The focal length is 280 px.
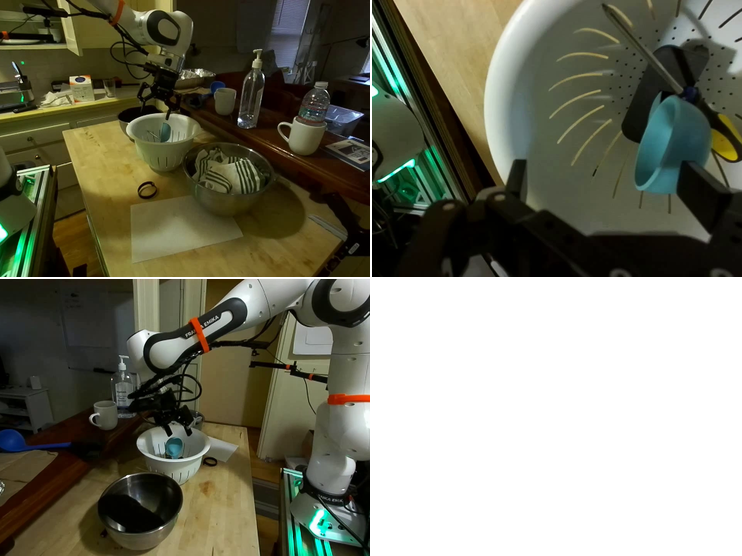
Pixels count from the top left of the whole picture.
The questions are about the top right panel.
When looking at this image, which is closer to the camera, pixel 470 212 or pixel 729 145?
pixel 470 212

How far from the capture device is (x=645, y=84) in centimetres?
26.9

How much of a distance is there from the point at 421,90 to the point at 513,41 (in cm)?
40.5

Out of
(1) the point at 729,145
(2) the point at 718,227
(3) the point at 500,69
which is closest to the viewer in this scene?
(2) the point at 718,227

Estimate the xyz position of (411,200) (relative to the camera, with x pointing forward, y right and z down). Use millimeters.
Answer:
(677, -353, 152)

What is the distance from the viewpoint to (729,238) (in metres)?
0.086

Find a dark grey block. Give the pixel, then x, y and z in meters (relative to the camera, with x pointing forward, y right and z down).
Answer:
(647, 96), at (0.273, 0.086, -0.040)

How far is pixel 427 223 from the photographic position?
0.316 feet

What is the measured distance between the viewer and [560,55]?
23.7 cm

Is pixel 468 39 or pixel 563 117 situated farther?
pixel 468 39

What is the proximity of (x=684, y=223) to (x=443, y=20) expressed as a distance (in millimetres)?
367

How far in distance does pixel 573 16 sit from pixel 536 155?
117mm

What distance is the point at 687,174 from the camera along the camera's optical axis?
0.152 m

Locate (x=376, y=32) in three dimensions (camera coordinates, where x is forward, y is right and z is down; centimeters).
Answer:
(44.7, -28.9, -17.0)

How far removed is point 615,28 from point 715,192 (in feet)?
0.616

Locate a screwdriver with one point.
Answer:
(643,50)

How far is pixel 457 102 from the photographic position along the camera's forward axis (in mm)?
426

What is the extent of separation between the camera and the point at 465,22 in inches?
13.99

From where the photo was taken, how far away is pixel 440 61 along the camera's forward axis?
15.60 inches
